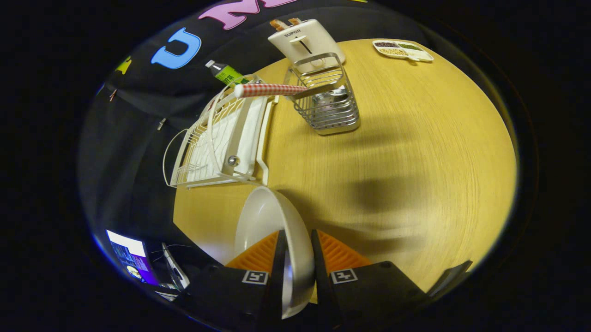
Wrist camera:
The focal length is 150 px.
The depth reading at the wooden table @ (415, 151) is 13.8 cm.
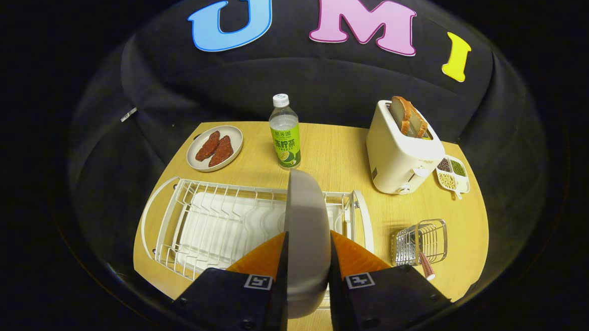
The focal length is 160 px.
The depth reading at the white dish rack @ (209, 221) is 31.5 cm.
